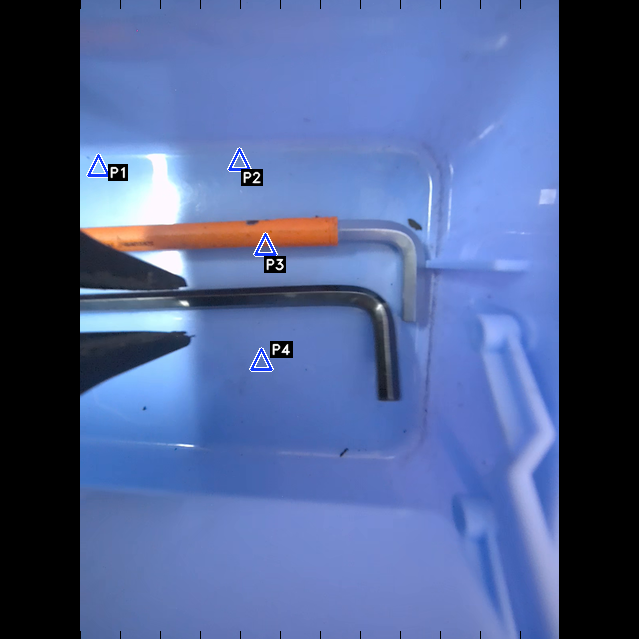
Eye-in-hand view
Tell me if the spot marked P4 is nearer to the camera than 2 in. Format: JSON {"estimate": false}
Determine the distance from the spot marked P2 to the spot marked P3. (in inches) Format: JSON {"estimate_in": 1.5}
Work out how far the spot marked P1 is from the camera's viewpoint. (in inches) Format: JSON {"estimate_in": 4.5}
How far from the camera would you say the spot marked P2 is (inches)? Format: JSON {"estimate_in": 4.2}
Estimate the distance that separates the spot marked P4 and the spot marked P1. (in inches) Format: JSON {"estimate_in": 4.2}
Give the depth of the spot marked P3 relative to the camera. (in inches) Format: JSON {"estimate_in": 4.1}
